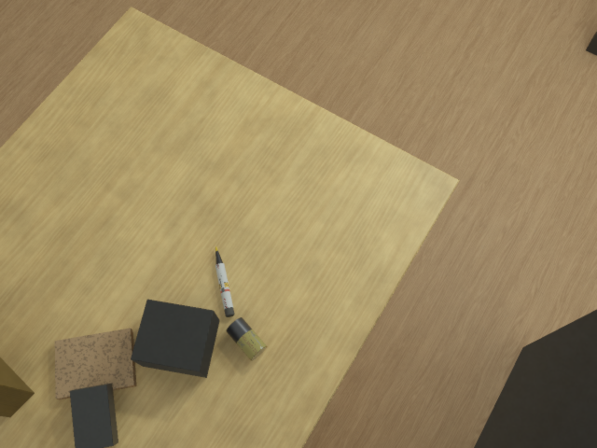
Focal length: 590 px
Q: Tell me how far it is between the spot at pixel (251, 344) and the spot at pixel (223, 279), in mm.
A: 121
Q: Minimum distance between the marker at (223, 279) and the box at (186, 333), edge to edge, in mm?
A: 11
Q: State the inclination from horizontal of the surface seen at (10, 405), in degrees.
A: 90
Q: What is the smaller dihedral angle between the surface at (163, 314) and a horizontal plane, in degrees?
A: 0
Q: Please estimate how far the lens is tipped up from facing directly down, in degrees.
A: 22
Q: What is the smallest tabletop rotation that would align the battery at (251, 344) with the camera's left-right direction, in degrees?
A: 48
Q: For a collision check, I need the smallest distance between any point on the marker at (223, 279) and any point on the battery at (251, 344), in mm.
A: 13
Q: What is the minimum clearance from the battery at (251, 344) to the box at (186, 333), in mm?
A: 16
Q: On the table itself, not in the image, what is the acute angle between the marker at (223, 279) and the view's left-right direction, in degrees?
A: 76
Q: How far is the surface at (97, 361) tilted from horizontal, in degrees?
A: 0
